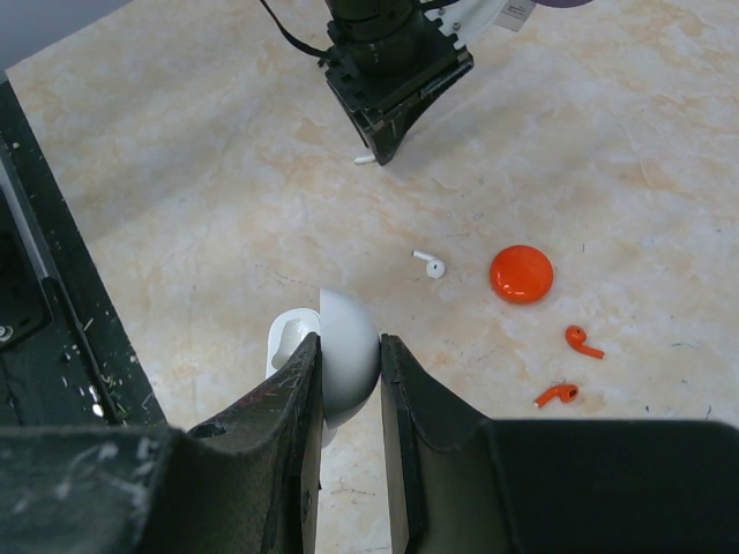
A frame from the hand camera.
Looking at the spot at (356,237) and the spot at (581,30), the one further back is the spot at (581,30).
Looking through the camera, the spot at (155,324) is about 39.3 centimetres away.
The camera sees the spot at (276,305) at a depth of 38.7 centimetres.
Taking depth into account, the spot at (546,244) and the spot at (356,237) are 16.3 centimetres apart.
Given the spot at (546,244) and the spot at (655,52), the farther one from the lens is the spot at (655,52).
From the viewpoint of this photo, the spot at (342,161) is 43.6 centimetres away.
